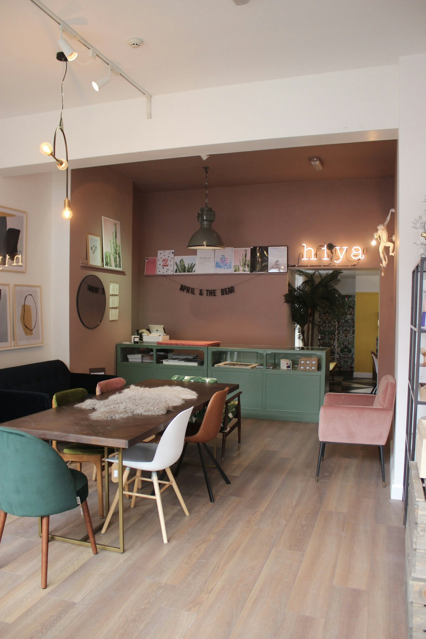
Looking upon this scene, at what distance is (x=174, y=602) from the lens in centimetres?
259

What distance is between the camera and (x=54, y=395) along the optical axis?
3.96 meters

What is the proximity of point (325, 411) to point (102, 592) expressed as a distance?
241 cm

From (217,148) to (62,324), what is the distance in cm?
307

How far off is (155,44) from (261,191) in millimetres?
4418

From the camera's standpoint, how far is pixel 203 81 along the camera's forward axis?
161 inches

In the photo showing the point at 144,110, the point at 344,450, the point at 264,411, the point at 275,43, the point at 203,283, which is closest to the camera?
the point at 275,43

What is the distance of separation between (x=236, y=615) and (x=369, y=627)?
657 mm

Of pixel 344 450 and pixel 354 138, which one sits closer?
pixel 354 138

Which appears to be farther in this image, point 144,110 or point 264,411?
point 264,411

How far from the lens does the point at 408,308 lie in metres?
3.79

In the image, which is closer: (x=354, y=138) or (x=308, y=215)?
(x=354, y=138)

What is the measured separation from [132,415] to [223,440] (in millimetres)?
1643

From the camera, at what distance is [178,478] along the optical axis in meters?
4.43

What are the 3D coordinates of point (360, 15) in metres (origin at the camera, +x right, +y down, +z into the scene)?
(0.92, -1.90, 3.08)

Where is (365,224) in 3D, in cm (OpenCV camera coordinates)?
(225, -140, 727)

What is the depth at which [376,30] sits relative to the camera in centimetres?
326

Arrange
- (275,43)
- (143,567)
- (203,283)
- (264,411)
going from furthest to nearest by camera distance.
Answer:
(203,283), (264,411), (275,43), (143,567)

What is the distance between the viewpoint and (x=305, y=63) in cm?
375

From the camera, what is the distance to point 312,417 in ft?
21.4

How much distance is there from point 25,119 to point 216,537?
4222 millimetres

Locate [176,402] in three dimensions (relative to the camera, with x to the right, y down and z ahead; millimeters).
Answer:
(-292, 659, 3906)

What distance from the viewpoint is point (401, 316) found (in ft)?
12.6
